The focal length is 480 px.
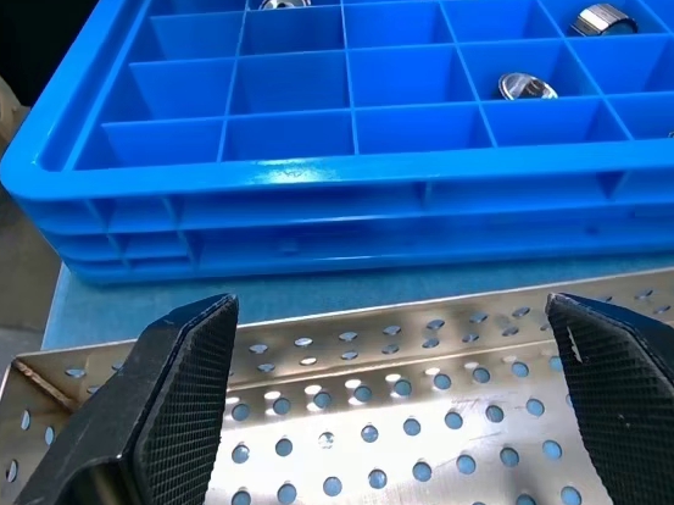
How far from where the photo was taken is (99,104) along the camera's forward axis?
0.20 meters

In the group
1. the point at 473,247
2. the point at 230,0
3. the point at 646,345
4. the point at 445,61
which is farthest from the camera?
the point at 230,0

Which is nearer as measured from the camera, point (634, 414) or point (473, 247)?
point (634, 414)

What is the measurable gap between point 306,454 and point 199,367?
0.296 feet

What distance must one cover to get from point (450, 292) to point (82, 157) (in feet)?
0.51

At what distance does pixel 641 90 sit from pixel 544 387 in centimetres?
18.0

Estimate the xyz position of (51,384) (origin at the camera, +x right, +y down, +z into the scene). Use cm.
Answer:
(-9.1, 4.2, 15.1)

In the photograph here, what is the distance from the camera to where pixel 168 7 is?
0.952 feet

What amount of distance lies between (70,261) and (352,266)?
4.29 inches

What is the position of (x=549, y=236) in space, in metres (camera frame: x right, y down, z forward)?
(0.081, -0.006, 0.181)

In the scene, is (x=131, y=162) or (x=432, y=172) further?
(x=131, y=162)

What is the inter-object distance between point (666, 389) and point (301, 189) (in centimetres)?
11.7

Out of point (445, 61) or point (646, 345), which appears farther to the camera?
point (445, 61)

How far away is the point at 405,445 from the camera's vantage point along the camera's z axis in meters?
0.15

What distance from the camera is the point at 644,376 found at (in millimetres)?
69

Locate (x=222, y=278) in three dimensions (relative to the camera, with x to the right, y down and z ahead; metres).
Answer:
(-0.047, 0.011, 0.199)

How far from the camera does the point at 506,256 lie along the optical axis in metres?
0.19

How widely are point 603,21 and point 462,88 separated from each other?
0.09 meters

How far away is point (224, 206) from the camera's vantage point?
0.529 feet

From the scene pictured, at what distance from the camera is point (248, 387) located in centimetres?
16.7

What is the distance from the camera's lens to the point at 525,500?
5.62 inches

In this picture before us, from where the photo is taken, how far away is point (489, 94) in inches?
9.66

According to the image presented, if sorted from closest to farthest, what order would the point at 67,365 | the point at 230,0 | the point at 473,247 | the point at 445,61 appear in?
the point at 67,365, the point at 473,247, the point at 445,61, the point at 230,0
